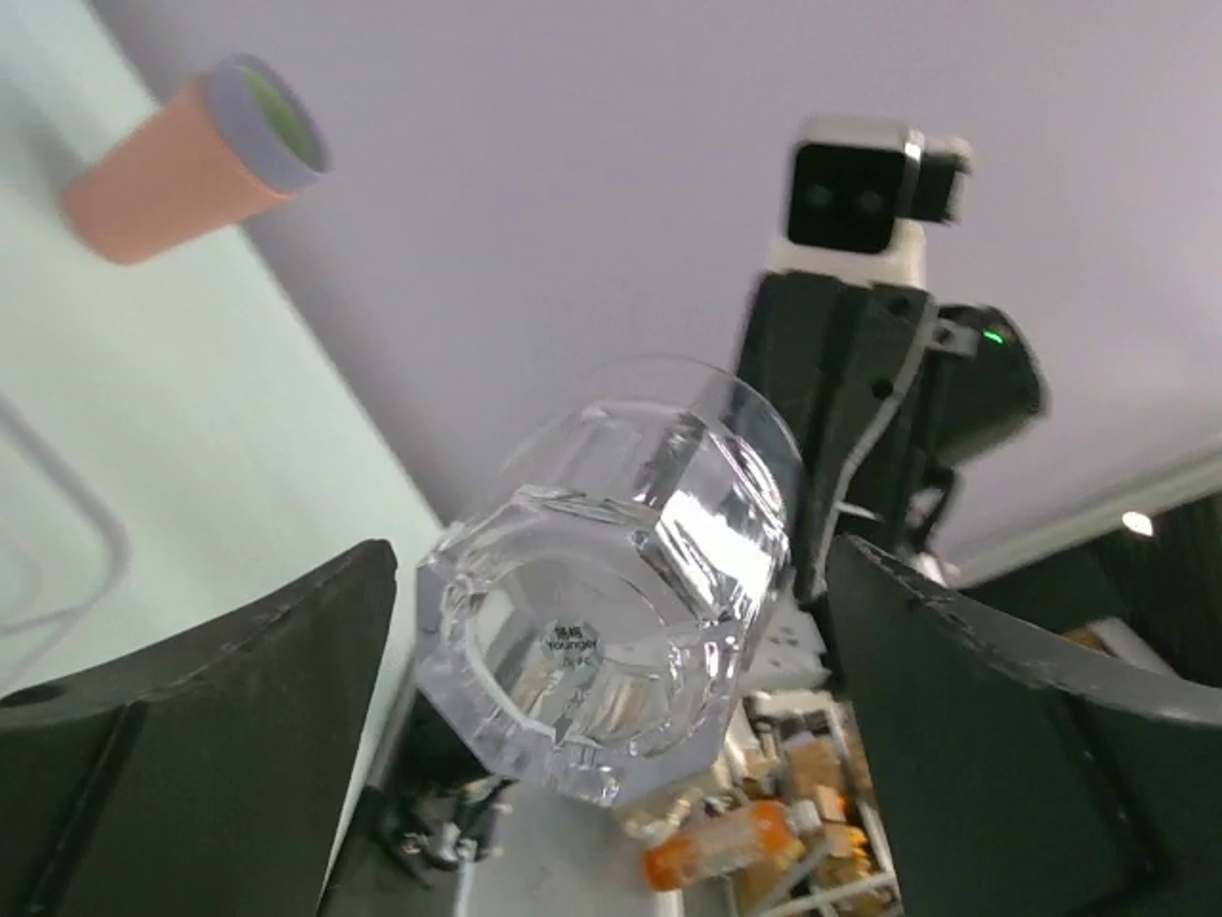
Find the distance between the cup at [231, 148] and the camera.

0.455 m

